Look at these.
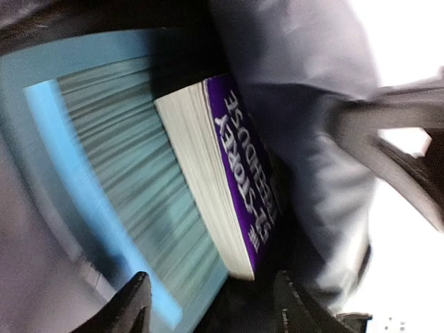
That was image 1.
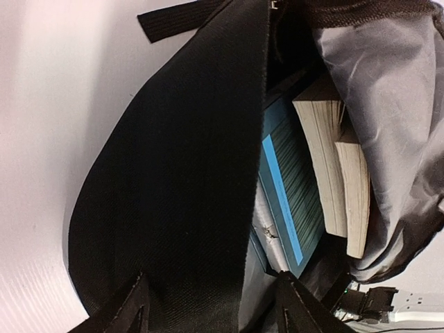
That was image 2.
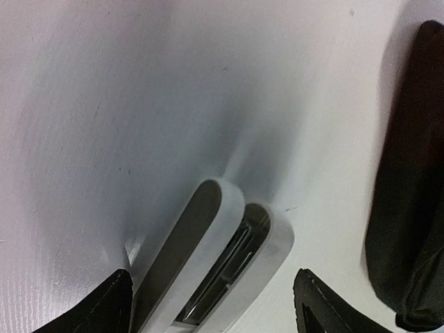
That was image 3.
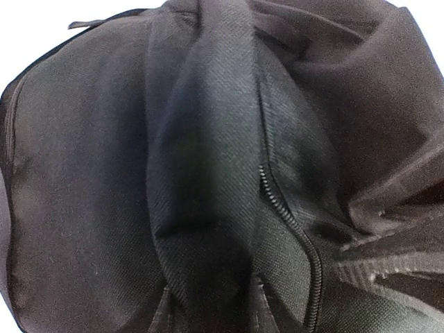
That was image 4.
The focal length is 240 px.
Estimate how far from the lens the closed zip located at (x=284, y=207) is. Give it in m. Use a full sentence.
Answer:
The camera is separated from the closed zip located at (x=284, y=207) by 0.088 meters.
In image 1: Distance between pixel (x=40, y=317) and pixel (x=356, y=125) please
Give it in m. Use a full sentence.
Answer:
Measured in 3D, the distance from pixel (x=40, y=317) to pixel (x=356, y=125) is 0.168 meters.
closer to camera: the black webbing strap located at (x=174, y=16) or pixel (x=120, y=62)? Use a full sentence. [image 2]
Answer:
Of pixel (x=120, y=62) and the black webbing strap located at (x=174, y=16), the one nearer the lens is pixel (x=120, y=62).
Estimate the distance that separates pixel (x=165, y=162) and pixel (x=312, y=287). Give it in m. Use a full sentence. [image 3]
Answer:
Between pixel (x=165, y=162) and pixel (x=312, y=287), the distance is 0.076 meters.
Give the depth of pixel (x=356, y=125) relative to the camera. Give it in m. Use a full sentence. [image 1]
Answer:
From where the picture was taken, pixel (x=356, y=125) is about 0.078 meters away.
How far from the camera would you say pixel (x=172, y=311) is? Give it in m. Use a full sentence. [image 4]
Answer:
Pixel (x=172, y=311) is at a depth of 0.073 meters.
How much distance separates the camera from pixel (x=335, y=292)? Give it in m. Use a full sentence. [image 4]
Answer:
From the look of it, pixel (x=335, y=292) is 0.075 meters from the camera.
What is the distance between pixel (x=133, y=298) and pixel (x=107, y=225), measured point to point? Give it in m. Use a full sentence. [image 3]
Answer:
Measured in 3D, the distance from pixel (x=133, y=298) to pixel (x=107, y=225) is 0.038 meters.
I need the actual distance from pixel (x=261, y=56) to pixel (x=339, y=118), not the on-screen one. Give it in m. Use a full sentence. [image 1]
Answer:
A string stretched from pixel (x=261, y=56) to pixel (x=339, y=118) would measure 0.037 meters.
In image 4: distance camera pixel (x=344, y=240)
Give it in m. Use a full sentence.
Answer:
From the look of it, pixel (x=344, y=240) is 0.085 meters from the camera.
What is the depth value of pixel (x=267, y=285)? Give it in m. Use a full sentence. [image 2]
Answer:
Pixel (x=267, y=285) lies at roughly 0.233 meters from the camera.
